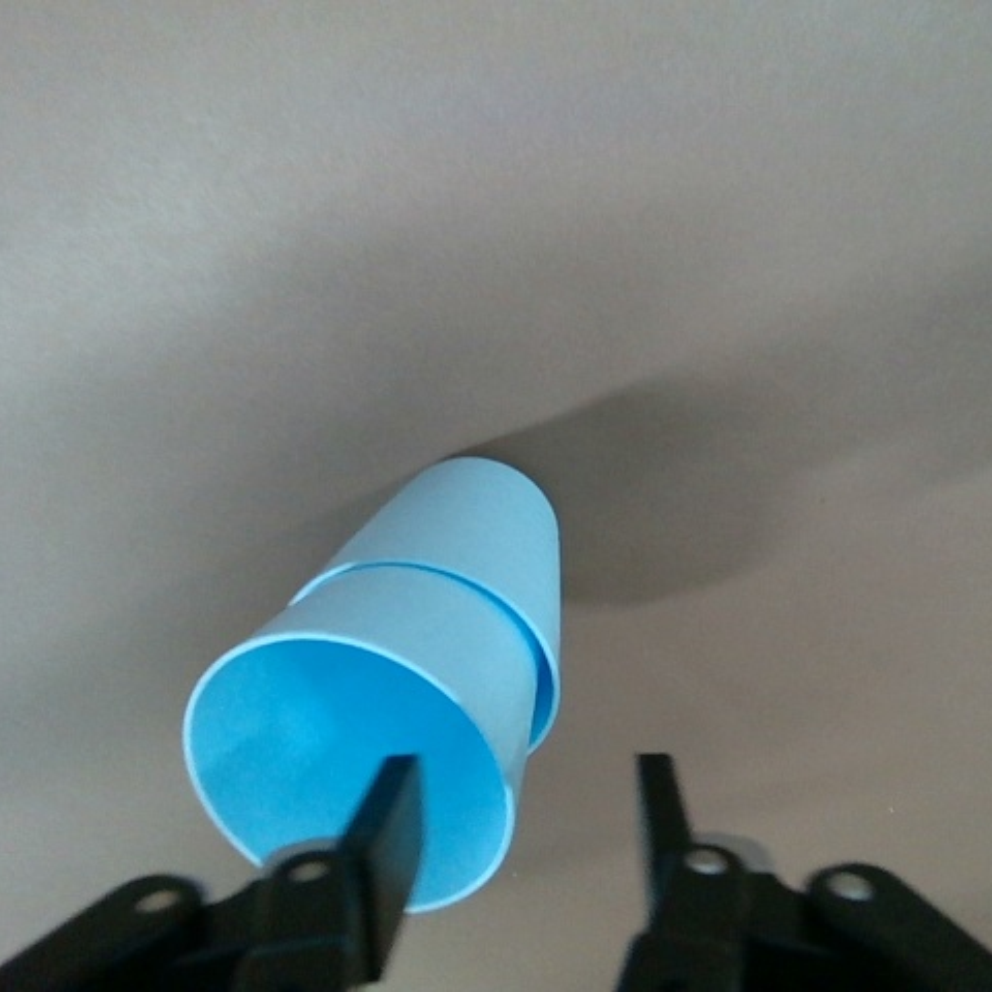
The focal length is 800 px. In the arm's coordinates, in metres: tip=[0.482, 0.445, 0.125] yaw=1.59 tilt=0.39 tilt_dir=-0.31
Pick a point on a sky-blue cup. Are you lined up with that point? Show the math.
Sky-blue cup: at (418, 649)
Where the gripper would land: (542, 730)
Error right in the picture ≈ -0.020 m
Error up in the picture ≈ 0.033 m
Picture right, in the arm's axes = (cos(yaw), sin(yaw)) = (cos(1.59), sin(1.59)) = (-0.019, 1.000)
Picture up, in the arm's axes = (-sin(yaw), cos(yaw)) = (-1.000, -0.019)
Move = error right × picture right + error up × picture up = -0.020 × (-0.019, 1.000) + 0.033 × (-1.000, -0.019) = (-0.033, -0.021) m
Target = tip + move = (0.482, 0.445) + (-0.033, -0.021) = (0.449, 0.424) m
Length of the move = √((-0.033)² + (-0.021)²) = 0.039 m
Lined up (within 0.02 m)? 0.039 ≥ 0.02, so no
